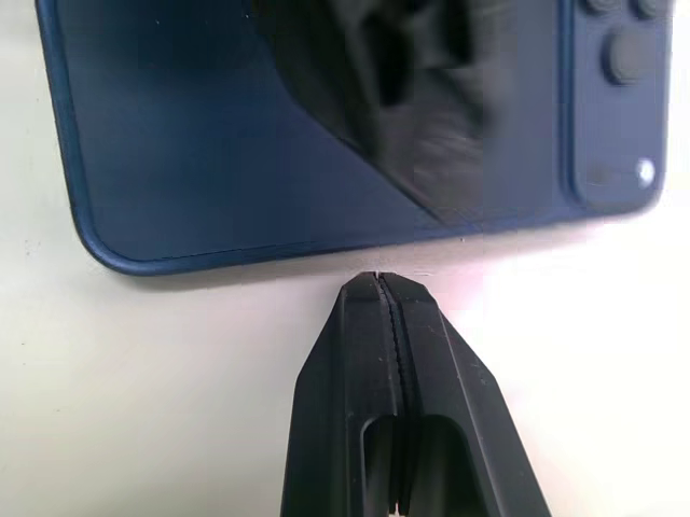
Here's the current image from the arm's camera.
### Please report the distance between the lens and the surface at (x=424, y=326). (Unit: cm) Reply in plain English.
The surface at (x=424, y=326) sits about 7.0 centimeters away.

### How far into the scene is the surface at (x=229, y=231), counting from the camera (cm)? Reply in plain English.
It's roughly 9.4 centimeters from the lens.

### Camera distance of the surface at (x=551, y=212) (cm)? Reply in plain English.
About 12.0 centimeters from the camera.

